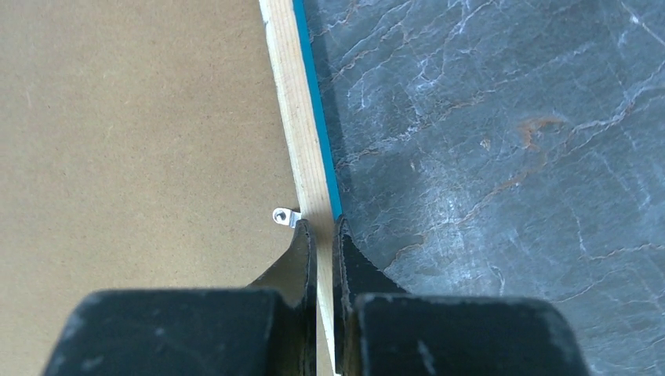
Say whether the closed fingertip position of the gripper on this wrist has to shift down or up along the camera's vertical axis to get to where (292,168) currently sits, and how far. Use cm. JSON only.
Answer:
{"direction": "up", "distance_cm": 2.7}

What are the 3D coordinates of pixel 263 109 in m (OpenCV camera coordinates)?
(-0.031, -0.037, 0.158)

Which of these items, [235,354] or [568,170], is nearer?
[235,354]

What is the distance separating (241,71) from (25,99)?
128 millimetres

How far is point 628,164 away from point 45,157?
0.286 metres

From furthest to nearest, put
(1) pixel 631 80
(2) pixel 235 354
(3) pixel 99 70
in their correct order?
(3) pixel 99 70 → (1) pixel 631 80 → (2) pixel 235 354

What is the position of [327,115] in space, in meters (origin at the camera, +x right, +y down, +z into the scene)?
(-0.002, -0.035, 0.163)

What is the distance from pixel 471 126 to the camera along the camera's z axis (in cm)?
15.1

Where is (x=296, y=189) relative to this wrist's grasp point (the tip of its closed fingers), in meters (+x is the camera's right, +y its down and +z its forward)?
(-0.014, -0.016, 0.011)

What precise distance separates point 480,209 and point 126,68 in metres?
0.185

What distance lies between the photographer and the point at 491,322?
0.032 meters

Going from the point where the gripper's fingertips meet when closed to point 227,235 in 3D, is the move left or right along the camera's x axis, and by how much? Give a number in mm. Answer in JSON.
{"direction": "left", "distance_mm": 50}

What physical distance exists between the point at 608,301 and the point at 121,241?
238 millimetres

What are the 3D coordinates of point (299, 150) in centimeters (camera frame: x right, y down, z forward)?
(-1.3, -1.7, 14.9)

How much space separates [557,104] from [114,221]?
222mm

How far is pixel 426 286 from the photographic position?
6.40 inches

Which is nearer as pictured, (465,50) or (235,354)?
(235,354)

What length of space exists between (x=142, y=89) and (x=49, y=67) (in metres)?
0.058

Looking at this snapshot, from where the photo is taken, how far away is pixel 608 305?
0.148 metres

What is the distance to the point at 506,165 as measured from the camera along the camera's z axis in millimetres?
150

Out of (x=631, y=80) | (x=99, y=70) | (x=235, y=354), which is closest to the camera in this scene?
(x=235, y=354)

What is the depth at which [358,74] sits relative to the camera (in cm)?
15.8

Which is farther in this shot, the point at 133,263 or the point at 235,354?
the point at 133,263

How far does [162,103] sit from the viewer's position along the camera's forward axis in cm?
16.7

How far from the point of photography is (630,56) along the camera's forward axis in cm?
13.6

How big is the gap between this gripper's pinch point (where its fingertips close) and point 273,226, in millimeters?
30

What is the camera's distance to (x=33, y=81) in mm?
181
